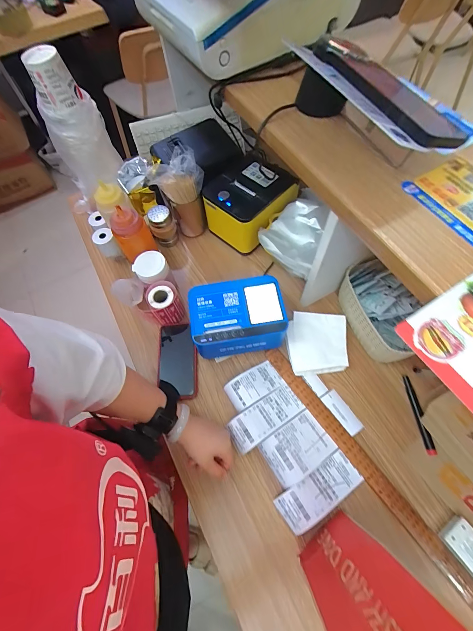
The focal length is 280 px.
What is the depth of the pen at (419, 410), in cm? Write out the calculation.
Opposite edges: (404, 375), (433, 455)
True span across the line of sight ≈ 15.1 cm
Span in pixels = sqrt((433 - 404)^2 + (455 - 375)^2) = 85 px
Depth = focal length * true span / span in pixels = 280 * 15.1 / 85 = 49.7 cm
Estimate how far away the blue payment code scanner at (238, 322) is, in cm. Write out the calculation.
Opposite edges: (189, 326), (285, 310)
True span across the line of sight ≈ 18.9 cm
Span in pixels = sqrt((285 - 189)^2 + (326 - 310)^2) = 97 px
Depth = focal length * true span / span in pixels = 280 * 18.9 / 97 = 54.6 cm
